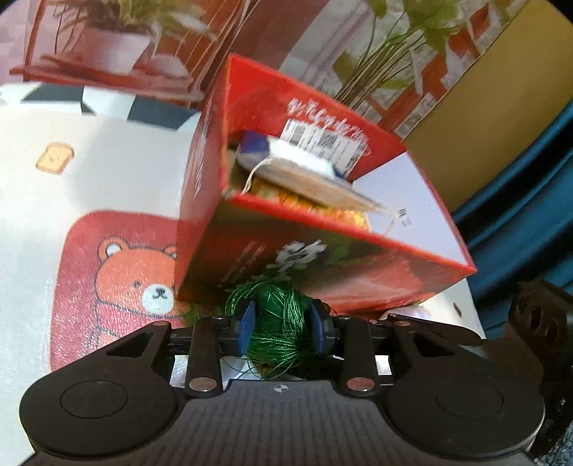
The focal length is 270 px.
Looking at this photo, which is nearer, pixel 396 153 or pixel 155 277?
pixel 155 277

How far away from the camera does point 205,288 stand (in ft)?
0.518

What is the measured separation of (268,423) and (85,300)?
0.150m

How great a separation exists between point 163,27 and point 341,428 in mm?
530

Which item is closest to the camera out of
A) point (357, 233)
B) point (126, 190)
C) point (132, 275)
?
point (357, 233)

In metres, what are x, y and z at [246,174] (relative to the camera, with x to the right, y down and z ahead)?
(-0.039, -0.069, 0.286)

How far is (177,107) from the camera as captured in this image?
33.9cm

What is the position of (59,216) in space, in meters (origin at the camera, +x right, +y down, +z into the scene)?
(-0.170, -0.017, 0.153)

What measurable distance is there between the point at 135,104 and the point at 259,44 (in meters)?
0.251

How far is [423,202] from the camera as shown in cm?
31.2

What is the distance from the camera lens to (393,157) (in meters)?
0.369

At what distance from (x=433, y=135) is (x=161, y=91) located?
2.013 ft

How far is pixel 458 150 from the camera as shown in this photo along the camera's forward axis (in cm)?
55.9

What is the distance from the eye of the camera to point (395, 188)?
1.152 feet

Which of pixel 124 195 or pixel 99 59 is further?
pixel 99 59

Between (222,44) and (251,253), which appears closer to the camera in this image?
(251,253)

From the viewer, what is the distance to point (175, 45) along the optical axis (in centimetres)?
35.6

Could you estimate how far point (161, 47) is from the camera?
351 millimetres

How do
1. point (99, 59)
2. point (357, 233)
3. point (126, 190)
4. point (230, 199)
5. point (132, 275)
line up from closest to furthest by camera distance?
1. point (230, 199)
2. point (357, 233)
3. point (132, 275)
4. point (126, 190)
5. point (99, 59)

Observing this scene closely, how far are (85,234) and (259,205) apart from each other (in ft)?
0.484

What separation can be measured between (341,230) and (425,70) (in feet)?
1.877

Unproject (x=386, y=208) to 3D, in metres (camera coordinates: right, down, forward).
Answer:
(0.142, -0.040, 0.348)

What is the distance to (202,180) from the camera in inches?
5.44
